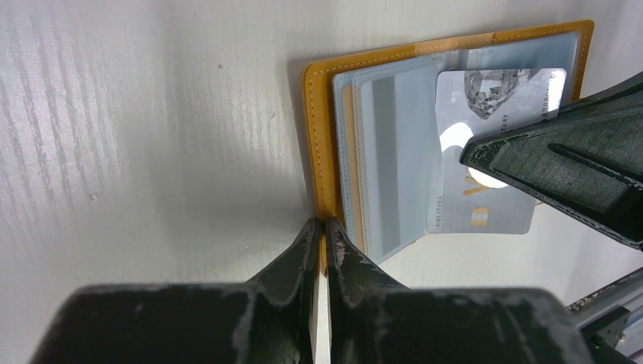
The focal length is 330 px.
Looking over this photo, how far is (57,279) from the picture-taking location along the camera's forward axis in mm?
109

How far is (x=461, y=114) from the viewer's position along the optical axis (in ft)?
0.50

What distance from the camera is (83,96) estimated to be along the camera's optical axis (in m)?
0.10

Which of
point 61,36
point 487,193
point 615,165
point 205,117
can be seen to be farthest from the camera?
point 487,193

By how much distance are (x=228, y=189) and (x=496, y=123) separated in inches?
4.82

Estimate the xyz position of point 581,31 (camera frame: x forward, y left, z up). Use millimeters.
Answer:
(172, -136, 81)

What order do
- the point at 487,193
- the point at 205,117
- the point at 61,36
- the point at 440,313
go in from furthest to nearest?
the point at 487,193 → the point at 205,117 → the point at 61,36 → the point at 440,313

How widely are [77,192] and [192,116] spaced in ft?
0.14

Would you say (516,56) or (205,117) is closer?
(205,117)

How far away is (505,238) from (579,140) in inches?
4.41

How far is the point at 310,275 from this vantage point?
85 mm

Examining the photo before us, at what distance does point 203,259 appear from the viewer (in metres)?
0.13

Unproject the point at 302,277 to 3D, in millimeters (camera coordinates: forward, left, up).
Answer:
(81, 6, -24)

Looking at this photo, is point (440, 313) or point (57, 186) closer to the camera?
point (440, 313)

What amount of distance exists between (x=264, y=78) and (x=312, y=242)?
6.1 centimetres

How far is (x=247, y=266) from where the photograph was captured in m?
0.14

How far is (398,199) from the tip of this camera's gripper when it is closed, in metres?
0.04

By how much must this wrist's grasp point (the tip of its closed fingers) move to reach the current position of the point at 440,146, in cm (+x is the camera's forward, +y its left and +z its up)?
(1.1, -5.8, 3.6)

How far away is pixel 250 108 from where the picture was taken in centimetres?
12.0

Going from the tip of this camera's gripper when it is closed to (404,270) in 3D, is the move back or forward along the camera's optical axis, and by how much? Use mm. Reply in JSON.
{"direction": "forward", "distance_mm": 43}

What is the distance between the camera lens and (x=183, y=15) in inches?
3.99

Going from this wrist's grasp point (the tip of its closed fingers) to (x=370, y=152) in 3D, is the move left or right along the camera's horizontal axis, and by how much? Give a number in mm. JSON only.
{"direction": "right", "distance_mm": 21}

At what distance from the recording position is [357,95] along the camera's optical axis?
0.13 metres

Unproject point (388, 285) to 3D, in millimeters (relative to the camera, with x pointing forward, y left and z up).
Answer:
(75, -14, -24)

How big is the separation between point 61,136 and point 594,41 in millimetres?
283

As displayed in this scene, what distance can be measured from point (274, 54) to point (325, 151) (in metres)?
0.04
